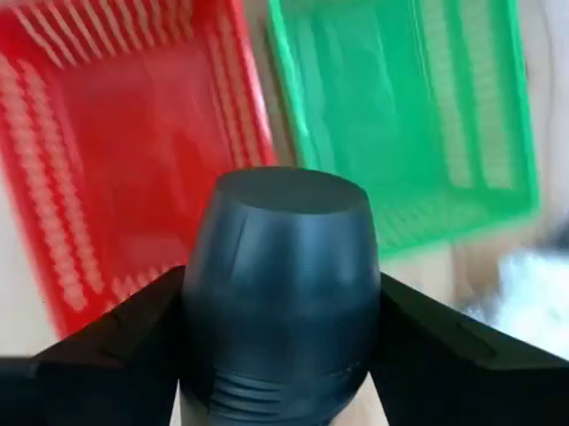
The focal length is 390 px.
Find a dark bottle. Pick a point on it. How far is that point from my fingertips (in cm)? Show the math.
Where the fingertips would meet: pixel (271, 280), depth: about 10.9 cm
Dark bottle: pixel (280, 289), depth: about 7.1 cm
Ahead = object depth - fingertip depth = 7.1 - 10.9 = -3.8 cm
Right of the fingertips: about -0.2 cm
Down from the fingertips: about -0.5 cm
Straight-line distance = sqrt(ahead^2 + right^2 + down^2) = sqrt((-3.8)^2 + (-0.2)^2 + (-0.5)^2) = 3.8 cm
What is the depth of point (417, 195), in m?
0.23
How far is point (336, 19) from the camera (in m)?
0.22
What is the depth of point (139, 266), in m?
0.23
